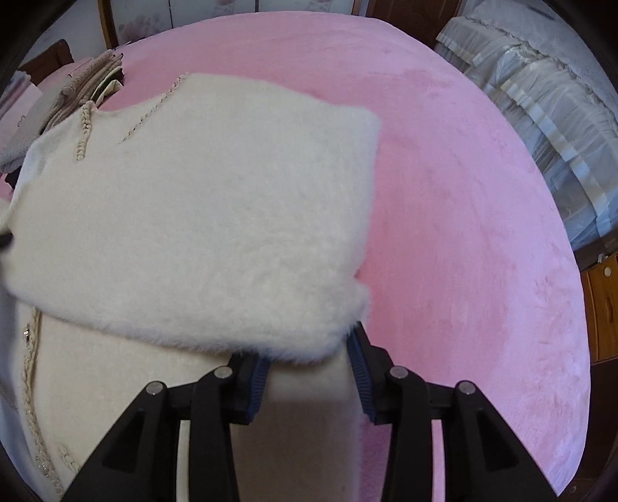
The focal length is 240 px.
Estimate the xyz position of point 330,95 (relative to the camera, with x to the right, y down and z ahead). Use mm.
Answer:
(24, -189, 214)

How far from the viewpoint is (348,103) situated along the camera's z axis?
8.22 inches

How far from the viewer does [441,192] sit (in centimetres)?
16.7

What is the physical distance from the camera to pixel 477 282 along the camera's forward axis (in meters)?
0.14

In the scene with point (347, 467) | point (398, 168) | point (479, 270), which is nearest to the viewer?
point (347, 467)

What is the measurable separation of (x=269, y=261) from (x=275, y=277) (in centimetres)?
1.0

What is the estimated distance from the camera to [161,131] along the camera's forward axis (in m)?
0.17

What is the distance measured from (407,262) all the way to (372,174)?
0.07 meters

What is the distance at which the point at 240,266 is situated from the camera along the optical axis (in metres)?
0.12

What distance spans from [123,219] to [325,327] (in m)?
0.16

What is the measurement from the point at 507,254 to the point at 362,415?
17.3 cm

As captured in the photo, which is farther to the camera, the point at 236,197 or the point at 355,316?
the point at 236,197

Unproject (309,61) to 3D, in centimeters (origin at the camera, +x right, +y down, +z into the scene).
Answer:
(0.0, -31.0, 26.1)

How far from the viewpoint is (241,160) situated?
15.5 cm

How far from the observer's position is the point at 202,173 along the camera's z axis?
0.15m

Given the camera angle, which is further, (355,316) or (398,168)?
(398,168)

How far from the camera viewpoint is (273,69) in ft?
0.79
